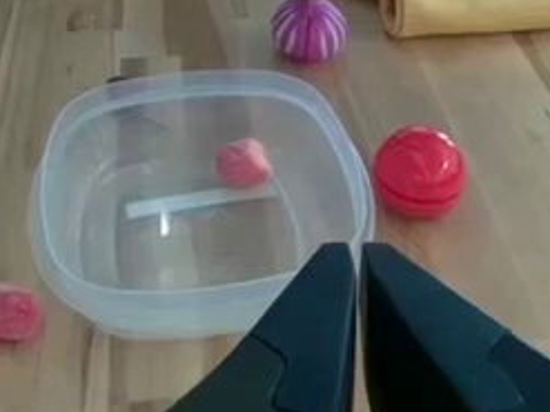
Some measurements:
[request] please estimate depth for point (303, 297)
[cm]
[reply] 8.5 cm
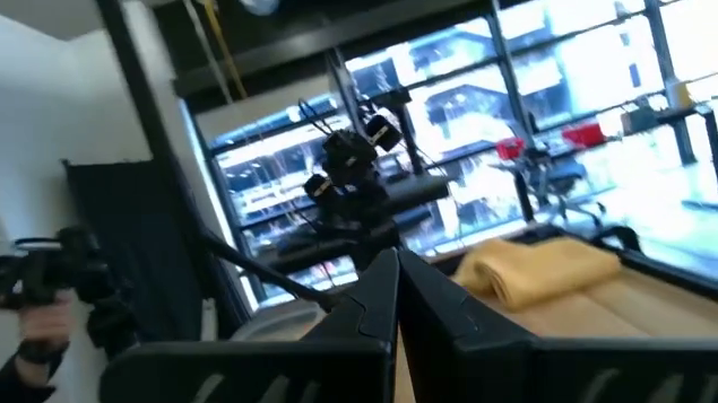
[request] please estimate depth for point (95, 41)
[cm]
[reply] 308.2 cm
